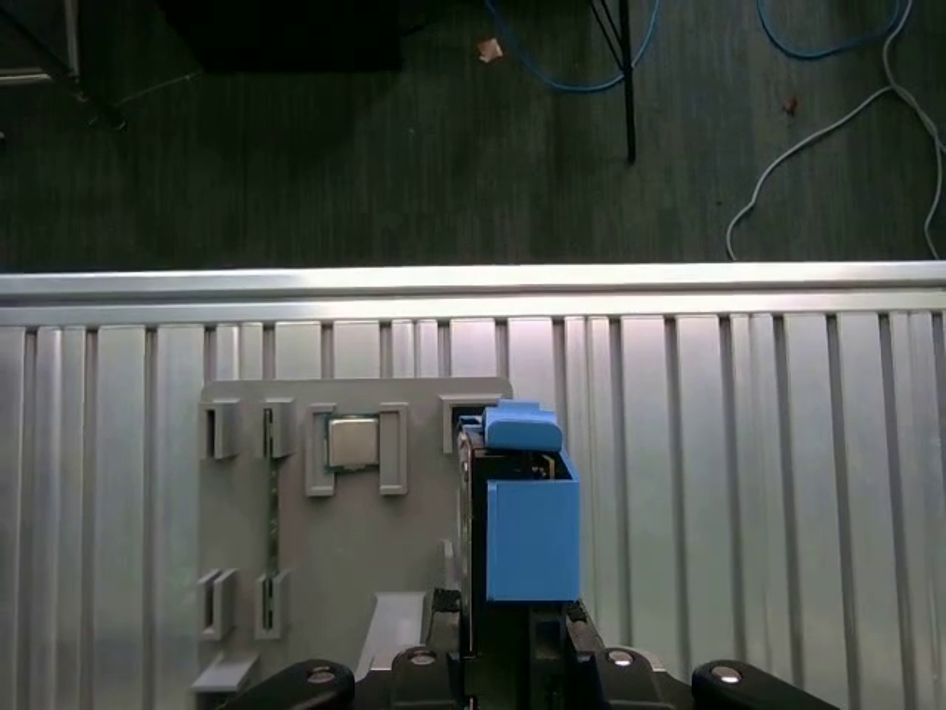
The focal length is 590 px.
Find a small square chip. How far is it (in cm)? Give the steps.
Location: (354, 440)
Endpoints: (353, 416), (353, 469)
Size in pixels = 469 − 416 = 53 px
Actual size ≈ 3.4 cm
Depth = focal length × actual size / size in pixels = 590 × 3.4 / 53 = 37.8 cm
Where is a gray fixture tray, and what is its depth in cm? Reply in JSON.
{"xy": [296, 592], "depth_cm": 37.6}
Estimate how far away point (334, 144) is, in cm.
123.0
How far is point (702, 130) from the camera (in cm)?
128.5
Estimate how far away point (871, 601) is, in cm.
40.2
